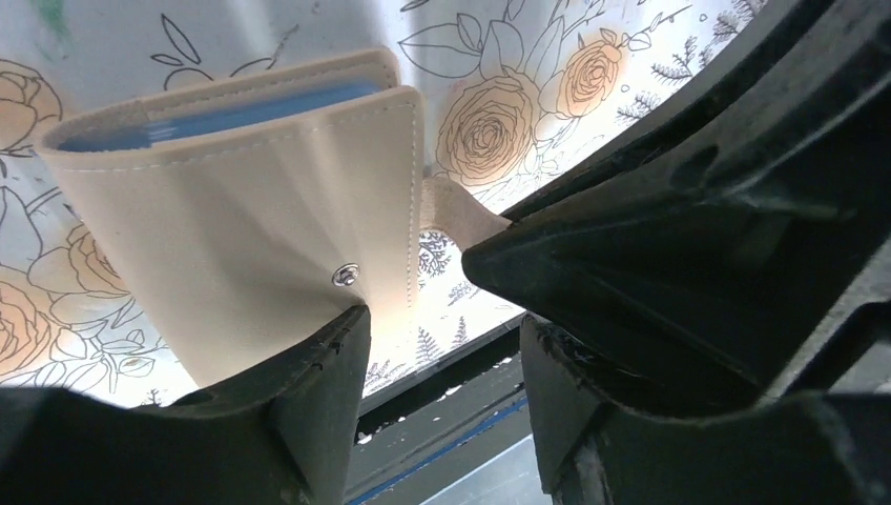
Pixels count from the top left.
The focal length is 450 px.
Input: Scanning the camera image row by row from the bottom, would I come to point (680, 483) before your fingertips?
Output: yes
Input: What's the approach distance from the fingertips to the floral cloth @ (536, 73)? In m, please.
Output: 0.054
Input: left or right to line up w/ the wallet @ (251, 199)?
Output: left
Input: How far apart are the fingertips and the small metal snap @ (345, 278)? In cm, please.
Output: 3.4
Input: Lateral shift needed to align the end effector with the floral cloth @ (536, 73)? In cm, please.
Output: right by 3.0
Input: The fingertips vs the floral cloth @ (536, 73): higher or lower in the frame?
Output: lower
